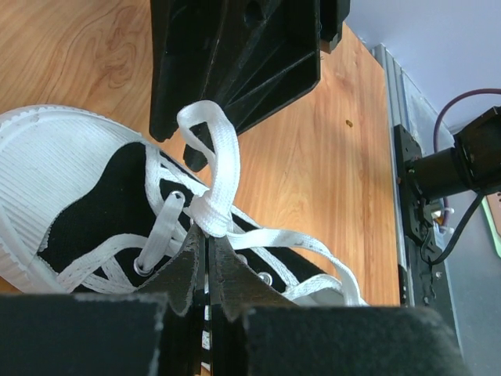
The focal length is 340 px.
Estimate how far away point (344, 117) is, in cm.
42.9
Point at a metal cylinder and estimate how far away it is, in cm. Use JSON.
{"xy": [434, 172], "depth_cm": 45.3}
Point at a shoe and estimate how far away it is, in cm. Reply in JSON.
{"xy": [74, 204], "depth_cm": 13.9}
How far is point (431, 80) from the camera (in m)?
0.694
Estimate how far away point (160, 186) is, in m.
0.167
